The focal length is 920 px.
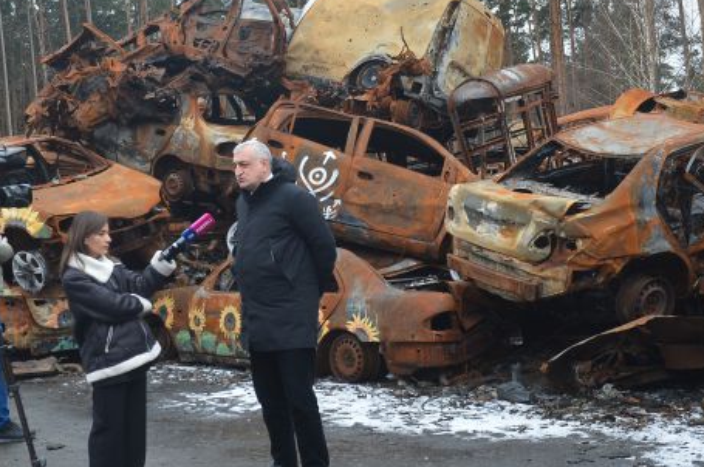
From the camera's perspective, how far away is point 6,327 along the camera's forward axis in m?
9.33

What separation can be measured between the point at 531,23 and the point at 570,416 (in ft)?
104

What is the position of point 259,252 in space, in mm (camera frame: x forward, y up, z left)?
(4901, -104, 498)

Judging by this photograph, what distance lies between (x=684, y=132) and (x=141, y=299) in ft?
17.6

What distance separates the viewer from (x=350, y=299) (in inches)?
313

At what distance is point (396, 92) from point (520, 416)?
661cm

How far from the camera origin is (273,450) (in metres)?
5.25

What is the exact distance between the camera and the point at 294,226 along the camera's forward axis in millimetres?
4904

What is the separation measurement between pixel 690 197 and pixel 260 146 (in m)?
4.20

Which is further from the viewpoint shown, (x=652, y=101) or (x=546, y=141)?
(x=652, y=101)

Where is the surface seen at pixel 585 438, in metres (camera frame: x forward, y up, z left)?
(6.12, -1.34, -1.52)

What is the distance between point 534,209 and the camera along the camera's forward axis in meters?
7.29

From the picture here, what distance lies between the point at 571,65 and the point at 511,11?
13.7ft

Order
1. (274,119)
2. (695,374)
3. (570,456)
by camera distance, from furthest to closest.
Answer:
(274,119)
(695,374)
(570,456)

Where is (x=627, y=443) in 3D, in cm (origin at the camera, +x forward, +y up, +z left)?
(595, -133, -174)

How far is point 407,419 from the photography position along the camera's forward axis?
6.81m

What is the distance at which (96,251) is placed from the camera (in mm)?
4737

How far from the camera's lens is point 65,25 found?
44.9 metres

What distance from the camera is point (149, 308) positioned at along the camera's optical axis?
187 inches

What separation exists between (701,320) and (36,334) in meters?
6.41

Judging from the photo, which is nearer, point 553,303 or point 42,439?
point 42,439

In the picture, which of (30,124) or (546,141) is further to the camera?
(30,124)

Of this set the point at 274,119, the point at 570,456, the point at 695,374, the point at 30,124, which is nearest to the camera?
the point at 570,456
